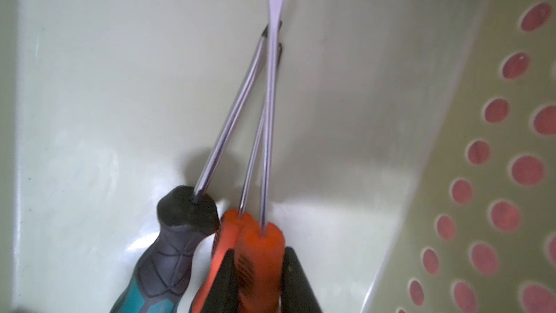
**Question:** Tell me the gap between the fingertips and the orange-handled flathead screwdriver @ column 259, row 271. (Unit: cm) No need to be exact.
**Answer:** 2 centimeters

